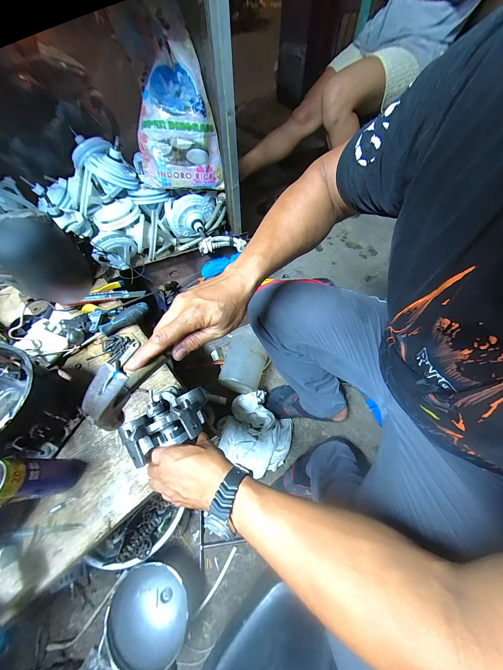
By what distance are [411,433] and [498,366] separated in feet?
0.76

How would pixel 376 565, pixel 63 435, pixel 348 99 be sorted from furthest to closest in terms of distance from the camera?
pixel 348 99, pixel 63 435, pixel 376 565

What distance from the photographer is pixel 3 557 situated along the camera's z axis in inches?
12.66

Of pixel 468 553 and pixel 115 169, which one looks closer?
pixel 468 553

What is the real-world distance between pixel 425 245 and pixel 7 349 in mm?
625

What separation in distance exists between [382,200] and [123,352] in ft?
1.76

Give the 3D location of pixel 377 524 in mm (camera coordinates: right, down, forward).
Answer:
(127, 191, 228)

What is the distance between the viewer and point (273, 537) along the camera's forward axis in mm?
236

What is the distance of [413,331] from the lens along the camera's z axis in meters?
0.26

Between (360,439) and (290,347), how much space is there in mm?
469

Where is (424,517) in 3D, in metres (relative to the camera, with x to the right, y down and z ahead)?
(0.212, 0.224, 0.277)

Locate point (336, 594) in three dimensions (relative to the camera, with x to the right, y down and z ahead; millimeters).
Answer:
(73, 221, 193)

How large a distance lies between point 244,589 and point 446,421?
65.1cm

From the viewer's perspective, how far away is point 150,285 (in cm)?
81.2

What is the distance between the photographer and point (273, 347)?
1.554 feet

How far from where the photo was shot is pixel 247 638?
35.8 centimetres

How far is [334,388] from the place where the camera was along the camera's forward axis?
0.60 m

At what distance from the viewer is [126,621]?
49.6cm

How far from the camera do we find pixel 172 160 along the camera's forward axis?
2.266 ft

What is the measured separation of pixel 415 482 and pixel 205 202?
88.7 cm

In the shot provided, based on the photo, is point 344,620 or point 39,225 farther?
point 39,225

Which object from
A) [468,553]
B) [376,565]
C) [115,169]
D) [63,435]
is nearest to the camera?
[376,565]
